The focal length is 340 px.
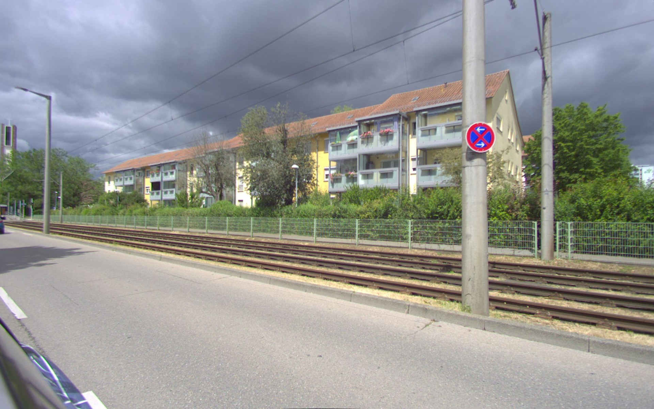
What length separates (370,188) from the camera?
72.6ft

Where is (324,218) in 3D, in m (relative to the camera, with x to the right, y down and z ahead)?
(0.12, 0.83, 18.93)

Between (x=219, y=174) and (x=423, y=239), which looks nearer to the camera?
(x=423, y=239)

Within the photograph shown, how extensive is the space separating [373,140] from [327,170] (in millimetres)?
7210

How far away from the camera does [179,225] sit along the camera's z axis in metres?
30.5

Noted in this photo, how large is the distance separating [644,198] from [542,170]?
107 feet

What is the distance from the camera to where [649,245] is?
8710mm

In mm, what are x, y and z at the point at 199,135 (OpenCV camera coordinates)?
(-10778, -5792, 29954)

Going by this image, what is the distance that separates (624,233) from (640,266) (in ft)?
7.69

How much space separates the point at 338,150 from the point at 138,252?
731 inches

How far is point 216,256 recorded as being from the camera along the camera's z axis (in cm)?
1272

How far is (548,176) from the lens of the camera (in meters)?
39.3

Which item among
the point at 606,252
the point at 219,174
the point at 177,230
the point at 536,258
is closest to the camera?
the point at 536,258

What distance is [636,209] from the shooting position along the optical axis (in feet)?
34.5

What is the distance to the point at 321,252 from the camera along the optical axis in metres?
13.4

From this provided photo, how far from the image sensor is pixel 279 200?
71.7 ft

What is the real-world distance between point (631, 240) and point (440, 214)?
19.9 ft

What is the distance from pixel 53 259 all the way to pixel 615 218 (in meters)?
17.9

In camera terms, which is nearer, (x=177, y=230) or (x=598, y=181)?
(x=598, y=181)

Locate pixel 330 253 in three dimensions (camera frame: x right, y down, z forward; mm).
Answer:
(340, 1872, 13090)

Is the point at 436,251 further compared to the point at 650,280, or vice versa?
the point at 436,251

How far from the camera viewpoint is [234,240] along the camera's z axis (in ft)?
64.1

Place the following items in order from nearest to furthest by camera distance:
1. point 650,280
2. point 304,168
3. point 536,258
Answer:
1. point 650,280
2. point 536,258
3. point 304,168
